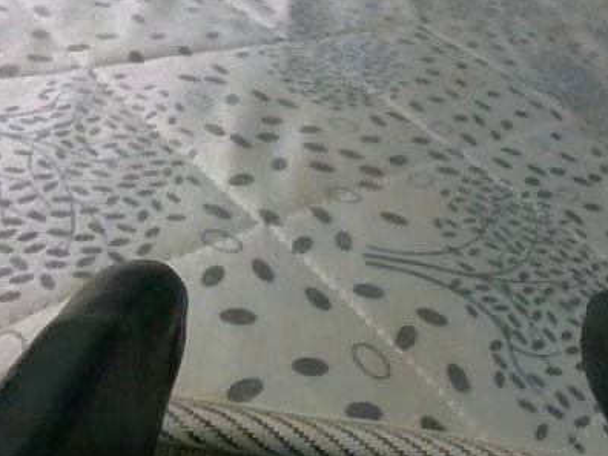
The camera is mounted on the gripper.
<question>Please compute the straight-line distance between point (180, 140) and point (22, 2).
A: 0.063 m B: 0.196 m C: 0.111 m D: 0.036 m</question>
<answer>C</answer>
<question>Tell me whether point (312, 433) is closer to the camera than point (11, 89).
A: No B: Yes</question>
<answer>B</answer>
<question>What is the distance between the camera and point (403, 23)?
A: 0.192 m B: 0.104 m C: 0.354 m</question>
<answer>C</answer>
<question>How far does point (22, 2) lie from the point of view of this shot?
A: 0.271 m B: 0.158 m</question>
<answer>A</answer>
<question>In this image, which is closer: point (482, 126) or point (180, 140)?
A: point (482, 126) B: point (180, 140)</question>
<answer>B</answer>
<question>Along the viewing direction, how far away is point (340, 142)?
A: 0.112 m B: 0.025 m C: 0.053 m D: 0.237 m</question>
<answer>D</answer>
